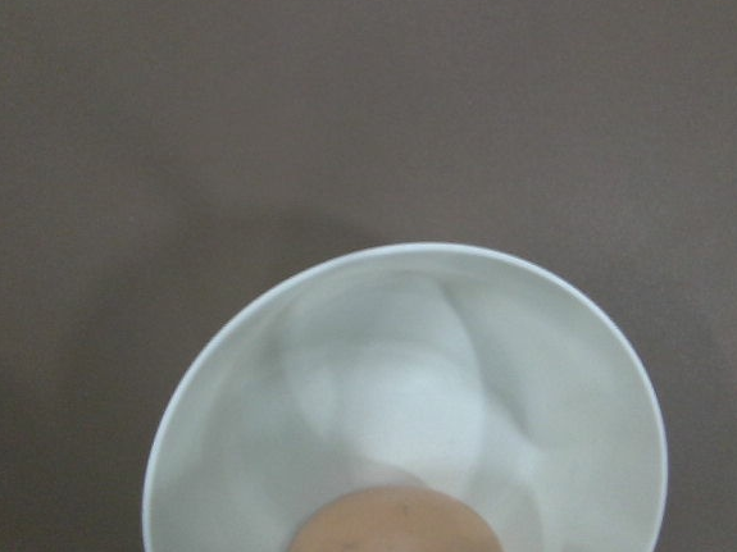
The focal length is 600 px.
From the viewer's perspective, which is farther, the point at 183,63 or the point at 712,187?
the point at 712,187

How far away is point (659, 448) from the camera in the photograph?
0.144 m

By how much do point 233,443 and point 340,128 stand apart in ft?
0.300

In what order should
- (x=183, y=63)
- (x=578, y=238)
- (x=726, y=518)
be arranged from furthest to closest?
(x=726, y=518) > (x=578, y=238) > (x=183, y=63)

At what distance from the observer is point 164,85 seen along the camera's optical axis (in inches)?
6.15

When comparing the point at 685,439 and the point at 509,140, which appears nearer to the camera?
the point at 509,140

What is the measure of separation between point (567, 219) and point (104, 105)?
0.133 metres

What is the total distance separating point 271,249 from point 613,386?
0.097m

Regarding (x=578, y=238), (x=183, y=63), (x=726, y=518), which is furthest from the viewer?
(x=726, y=518)

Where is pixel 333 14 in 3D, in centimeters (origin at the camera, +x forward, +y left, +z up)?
(16.0, 0.9, 7.1)

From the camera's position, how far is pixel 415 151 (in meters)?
0.168

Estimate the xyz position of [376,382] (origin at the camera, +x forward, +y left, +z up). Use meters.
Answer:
(0.173, -0.002, -0.031)

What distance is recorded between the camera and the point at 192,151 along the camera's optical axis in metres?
0.159

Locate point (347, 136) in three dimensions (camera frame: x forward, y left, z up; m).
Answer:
(0.165, 0.006, 0.039)

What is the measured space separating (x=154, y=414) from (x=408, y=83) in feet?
0.383

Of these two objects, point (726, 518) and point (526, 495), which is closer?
point (526, 495)

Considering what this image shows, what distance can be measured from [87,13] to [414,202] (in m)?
0.099

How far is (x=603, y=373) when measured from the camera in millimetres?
151

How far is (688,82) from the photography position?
0.178 metres

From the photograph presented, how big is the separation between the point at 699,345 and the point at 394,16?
0.138 metres

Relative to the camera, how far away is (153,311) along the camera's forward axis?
0.164 m

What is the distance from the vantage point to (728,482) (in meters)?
0.199

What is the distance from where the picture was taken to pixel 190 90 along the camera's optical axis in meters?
0.157
